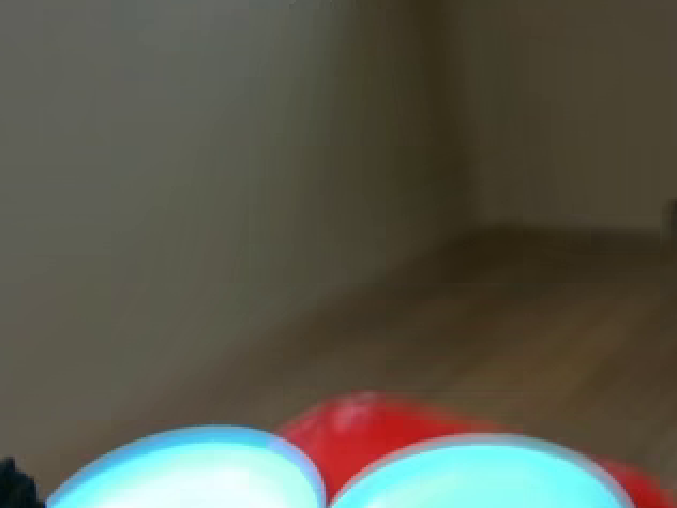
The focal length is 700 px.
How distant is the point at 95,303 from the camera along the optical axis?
68.4 cm

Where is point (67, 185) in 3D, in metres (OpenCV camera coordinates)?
(-0.246, -0.062, 0.652)

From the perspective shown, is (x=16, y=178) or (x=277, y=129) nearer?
(x=16, y=178)

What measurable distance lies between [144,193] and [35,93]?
13.7 centimetres

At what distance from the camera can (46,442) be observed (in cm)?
65.7

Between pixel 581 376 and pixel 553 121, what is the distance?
20.77 inches

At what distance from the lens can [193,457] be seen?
1.679 feet

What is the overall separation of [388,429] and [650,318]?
1.029 ft

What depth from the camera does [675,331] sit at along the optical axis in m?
0.651

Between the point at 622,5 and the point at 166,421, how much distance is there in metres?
0.760

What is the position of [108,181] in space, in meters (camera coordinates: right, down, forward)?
(-0.219, -0.069, 0.681)

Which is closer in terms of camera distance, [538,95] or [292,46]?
[292,46]

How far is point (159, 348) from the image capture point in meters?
0.740

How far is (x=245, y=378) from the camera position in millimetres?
718

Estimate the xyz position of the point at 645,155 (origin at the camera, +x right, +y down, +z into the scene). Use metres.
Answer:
(0.426, -0.137, 0.934)

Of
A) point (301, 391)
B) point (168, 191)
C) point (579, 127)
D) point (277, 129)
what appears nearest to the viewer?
point (301, 391)

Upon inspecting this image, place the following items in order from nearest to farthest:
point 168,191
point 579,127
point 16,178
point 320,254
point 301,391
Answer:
point 16,178
point 301,391
point 168,191
point 320,254
point 579,127

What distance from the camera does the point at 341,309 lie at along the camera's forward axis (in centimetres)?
85.5

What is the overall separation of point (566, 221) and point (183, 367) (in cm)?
61.7

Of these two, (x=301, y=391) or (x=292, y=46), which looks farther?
(x=292, y=46)

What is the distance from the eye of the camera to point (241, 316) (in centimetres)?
81.5

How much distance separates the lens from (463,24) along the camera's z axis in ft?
3.508

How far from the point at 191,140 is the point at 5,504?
68.0 cm
